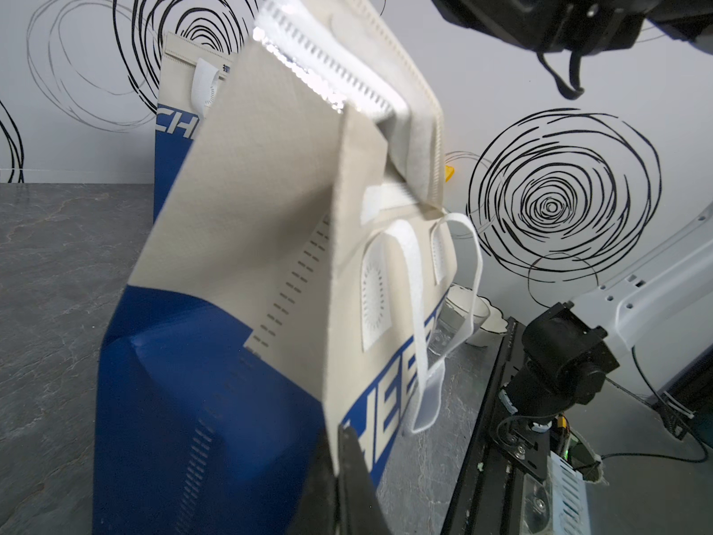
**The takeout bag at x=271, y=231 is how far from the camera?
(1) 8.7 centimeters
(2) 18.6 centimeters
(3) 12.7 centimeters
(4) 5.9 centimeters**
1

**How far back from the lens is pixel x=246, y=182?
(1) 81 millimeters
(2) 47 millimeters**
1

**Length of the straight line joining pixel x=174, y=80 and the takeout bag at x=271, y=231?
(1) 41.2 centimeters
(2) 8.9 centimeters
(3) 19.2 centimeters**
1

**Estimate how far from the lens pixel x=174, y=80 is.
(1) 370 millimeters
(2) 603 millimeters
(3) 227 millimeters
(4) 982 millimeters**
1

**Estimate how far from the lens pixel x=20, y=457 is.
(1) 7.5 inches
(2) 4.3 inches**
1

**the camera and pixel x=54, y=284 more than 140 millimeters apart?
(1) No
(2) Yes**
2

